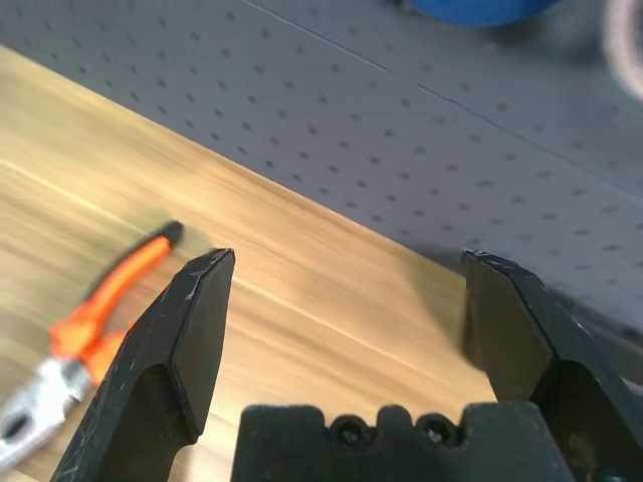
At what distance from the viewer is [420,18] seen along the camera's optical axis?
20.3cm

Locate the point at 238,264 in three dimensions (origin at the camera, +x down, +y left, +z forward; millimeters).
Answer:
(18, 52, 264)

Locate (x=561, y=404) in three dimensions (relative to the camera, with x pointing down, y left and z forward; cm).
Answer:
(3.3, -4.9, 7.8)

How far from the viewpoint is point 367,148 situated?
26.6 centimetres

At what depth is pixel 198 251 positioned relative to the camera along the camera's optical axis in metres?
0.262

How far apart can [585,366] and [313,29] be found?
0.713ft

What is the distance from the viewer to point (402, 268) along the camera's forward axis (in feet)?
0.984

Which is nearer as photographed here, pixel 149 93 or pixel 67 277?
pixel 67 277

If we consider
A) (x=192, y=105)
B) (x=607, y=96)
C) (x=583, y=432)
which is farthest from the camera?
(x=192, y=105)

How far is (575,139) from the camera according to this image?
0.216 metres

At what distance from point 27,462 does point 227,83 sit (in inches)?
9.32

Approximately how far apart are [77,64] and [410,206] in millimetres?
279

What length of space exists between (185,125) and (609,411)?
12.15 inches

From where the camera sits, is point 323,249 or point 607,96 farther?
point 323,249

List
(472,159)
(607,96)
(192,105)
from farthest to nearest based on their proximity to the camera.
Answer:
(192,105)
(472,159)
(607,96)

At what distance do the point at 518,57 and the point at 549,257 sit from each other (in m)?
0.139

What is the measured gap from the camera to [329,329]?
0.829ft

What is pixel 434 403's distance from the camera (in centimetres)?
24.1

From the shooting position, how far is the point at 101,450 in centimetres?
6.0

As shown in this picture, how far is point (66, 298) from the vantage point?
219 millimetres

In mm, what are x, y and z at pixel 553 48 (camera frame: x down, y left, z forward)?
(-93, -115, 192)

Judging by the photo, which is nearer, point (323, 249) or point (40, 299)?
point (40, 299)

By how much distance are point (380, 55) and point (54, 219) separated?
22.3cm
